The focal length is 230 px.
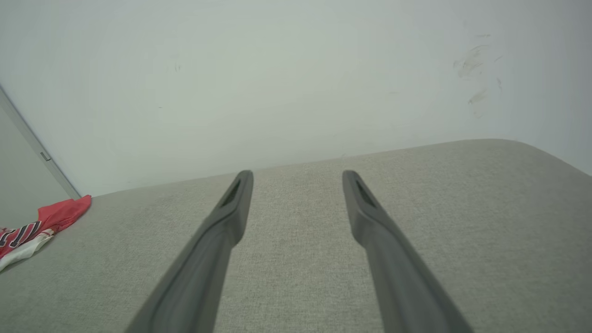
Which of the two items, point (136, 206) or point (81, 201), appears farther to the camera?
point (81, 201)

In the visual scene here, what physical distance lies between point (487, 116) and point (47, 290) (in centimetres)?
95.2

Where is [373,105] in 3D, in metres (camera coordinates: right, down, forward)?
(0.211, -0.156, 0.600)

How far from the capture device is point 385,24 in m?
0.517

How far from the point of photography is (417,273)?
61mm

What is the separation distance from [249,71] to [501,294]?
623 millimetres

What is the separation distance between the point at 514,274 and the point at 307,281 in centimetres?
19.0

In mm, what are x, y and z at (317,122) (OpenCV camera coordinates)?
(67, -116, 638)

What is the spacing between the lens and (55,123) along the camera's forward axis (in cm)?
74.0

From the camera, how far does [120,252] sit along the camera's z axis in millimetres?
330

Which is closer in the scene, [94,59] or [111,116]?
[94,59]

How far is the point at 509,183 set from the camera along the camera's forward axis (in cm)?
29.3

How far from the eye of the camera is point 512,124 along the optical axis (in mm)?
577

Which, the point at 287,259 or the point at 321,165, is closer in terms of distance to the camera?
the point at 287,259

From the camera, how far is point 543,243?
209 mm

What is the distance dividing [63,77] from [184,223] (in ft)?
2.335

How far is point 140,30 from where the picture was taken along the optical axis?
1.903ft

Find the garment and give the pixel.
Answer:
[32, 226]
